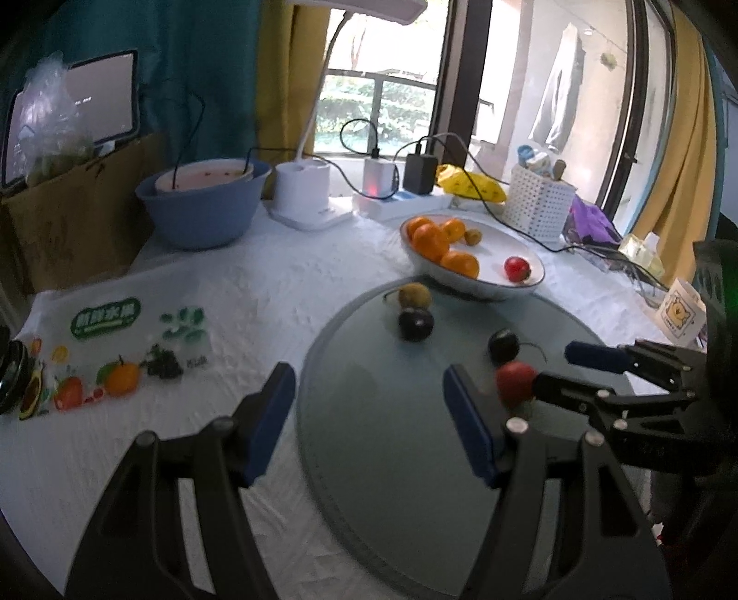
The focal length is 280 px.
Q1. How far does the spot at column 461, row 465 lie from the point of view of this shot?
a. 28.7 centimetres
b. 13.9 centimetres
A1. b

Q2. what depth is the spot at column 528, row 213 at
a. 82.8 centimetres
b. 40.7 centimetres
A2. b

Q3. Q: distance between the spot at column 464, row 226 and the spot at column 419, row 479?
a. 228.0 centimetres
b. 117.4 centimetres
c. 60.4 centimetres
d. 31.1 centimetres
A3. d

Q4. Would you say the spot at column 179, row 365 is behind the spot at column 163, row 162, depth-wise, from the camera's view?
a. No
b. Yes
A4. a

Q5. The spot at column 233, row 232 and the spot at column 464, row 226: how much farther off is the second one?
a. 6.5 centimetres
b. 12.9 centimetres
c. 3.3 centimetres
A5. a

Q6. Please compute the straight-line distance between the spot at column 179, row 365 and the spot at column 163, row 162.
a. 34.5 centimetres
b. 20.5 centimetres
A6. a

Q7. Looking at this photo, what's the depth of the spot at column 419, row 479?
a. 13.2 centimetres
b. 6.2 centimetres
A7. a

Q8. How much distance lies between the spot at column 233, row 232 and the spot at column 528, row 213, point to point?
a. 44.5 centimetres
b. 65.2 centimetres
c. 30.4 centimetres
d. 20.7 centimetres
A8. a

